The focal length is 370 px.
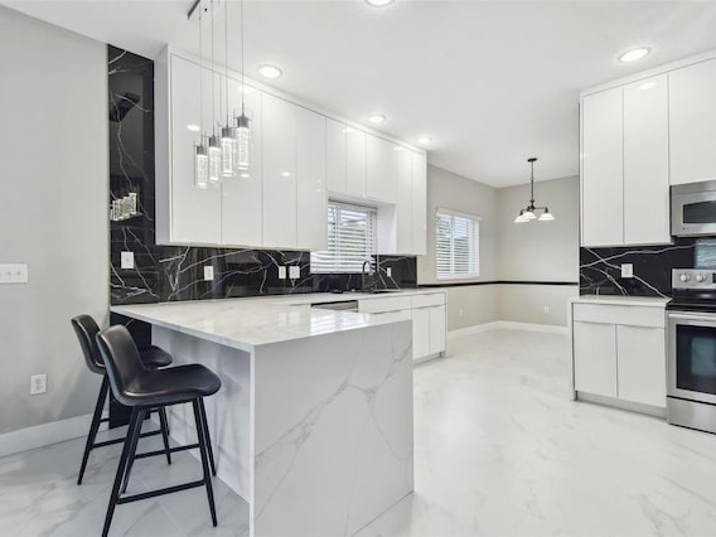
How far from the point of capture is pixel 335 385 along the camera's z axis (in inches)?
60.0

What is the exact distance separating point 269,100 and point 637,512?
3.58 meters

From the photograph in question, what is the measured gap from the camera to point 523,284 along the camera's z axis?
696cm

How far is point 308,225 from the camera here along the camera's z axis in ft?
11.5

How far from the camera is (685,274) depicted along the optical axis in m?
3.21

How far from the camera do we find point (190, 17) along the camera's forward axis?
7.41 ft

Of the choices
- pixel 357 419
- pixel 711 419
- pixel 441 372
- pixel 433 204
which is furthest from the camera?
pixel 433 204

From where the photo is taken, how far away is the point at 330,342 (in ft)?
4.92

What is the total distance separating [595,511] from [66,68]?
3983 mm

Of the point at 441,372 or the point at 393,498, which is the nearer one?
the point at 393,498

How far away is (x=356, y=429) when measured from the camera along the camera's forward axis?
1.61m

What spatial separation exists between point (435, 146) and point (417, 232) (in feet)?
3.72

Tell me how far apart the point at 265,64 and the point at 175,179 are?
112 centimetres

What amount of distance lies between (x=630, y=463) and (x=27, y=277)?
3817mm

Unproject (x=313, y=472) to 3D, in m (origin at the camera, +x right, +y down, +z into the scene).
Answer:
(-0.17, 0.78, 1.43)

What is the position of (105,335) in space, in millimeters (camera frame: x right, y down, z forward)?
(-1016, 271, 1466)

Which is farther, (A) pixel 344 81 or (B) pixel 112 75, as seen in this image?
(A) pixel 344 81

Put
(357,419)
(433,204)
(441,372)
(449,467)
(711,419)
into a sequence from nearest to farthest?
(357,419) → (449,467) → (711,419) → (441,372) → (433,204)

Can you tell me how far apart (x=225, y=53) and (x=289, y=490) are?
9.27 feet

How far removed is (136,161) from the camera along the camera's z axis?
274cm

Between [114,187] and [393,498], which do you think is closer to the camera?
[393,498]

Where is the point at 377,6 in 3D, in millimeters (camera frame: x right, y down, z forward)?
(115, -1576, 2246)

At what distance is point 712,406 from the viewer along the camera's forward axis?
8.59ft
